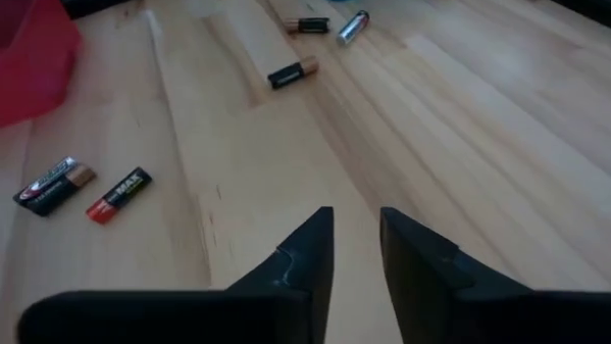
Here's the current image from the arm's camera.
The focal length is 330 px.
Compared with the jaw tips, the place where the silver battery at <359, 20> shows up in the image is higher.
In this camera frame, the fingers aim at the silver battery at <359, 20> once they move up.
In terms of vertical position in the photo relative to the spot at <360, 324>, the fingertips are further up.
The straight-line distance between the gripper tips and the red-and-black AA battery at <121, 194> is 215 millimeters.
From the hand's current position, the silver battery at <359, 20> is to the right.
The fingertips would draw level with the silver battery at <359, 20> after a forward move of 275 millimeters.
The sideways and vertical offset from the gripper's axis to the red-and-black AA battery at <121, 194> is 165 millimeters to the left and 54 millimeters down.
